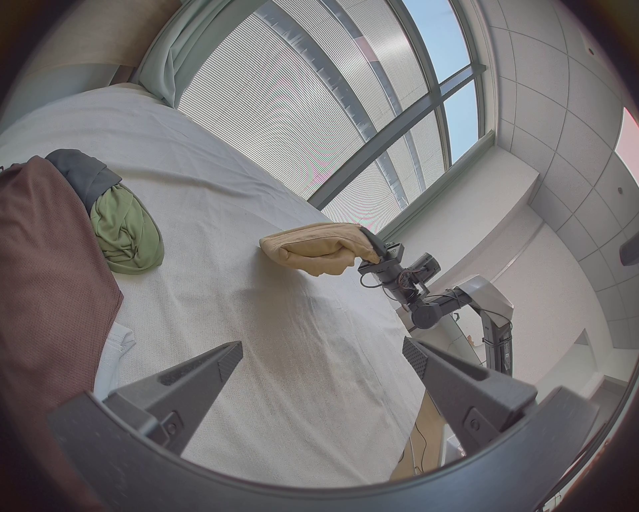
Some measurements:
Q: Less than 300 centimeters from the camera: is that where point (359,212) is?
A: yes
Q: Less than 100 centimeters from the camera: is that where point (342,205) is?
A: no
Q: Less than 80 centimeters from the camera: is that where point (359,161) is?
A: no
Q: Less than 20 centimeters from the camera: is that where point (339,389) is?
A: no
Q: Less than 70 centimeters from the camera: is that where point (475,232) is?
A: no
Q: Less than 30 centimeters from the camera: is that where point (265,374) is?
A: yes
